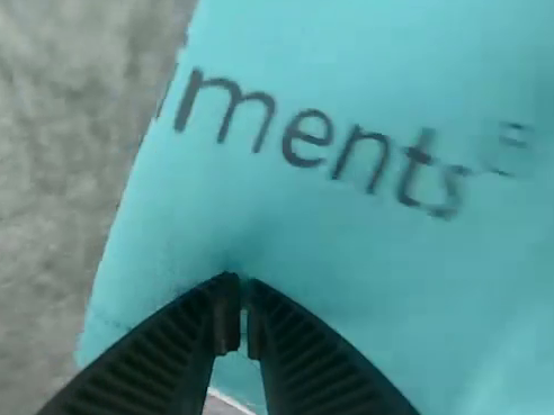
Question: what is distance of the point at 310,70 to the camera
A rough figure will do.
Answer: Roughly 13 cm.

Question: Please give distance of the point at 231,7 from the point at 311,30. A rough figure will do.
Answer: Roughly 2 cm in a straight line.

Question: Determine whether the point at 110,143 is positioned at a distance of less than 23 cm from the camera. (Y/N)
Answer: Y

